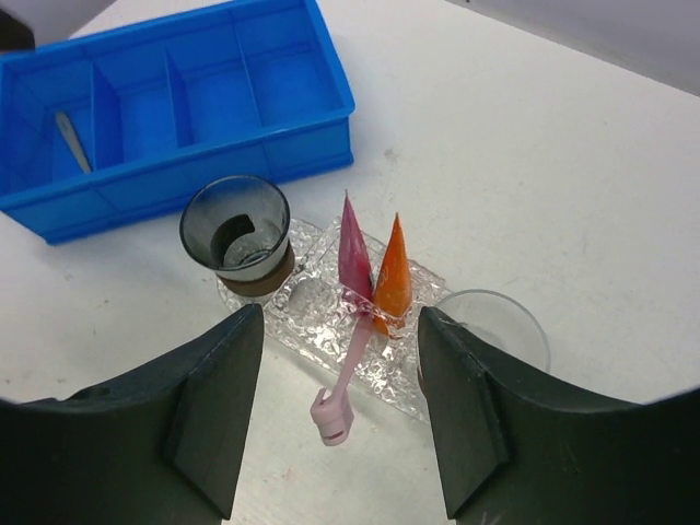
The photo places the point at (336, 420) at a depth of 21cm.
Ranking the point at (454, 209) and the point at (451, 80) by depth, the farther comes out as the point at (451, 80).
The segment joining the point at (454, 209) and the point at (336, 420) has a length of 29cm.
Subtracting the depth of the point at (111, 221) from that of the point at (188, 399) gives -36cm.
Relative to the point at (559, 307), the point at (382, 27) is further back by 17cm.
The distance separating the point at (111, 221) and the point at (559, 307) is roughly 45cm.
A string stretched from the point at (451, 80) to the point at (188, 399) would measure 52cm.
